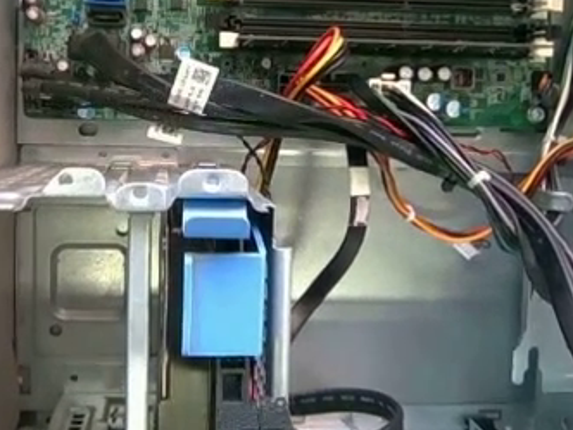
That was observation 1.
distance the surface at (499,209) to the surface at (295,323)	96 millimeters
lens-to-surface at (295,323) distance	300 millimeters
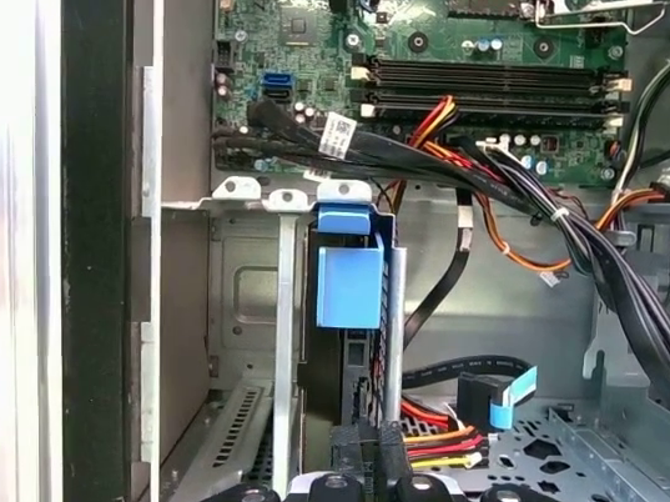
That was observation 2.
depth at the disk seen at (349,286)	161 millimeters
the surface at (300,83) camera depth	289 millimeters
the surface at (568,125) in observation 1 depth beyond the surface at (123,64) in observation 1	101 millimeters
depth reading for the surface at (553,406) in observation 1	343 millimeters
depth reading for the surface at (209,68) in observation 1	229 millimeters
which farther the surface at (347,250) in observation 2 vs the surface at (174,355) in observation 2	the surface at (174,355) in observation 2
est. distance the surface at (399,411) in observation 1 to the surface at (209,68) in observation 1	124 millimeters
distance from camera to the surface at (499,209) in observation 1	261 millimeters
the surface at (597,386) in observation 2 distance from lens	325 millimeters
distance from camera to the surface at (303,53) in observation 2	290 millimeters
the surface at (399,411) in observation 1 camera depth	213 millimeters
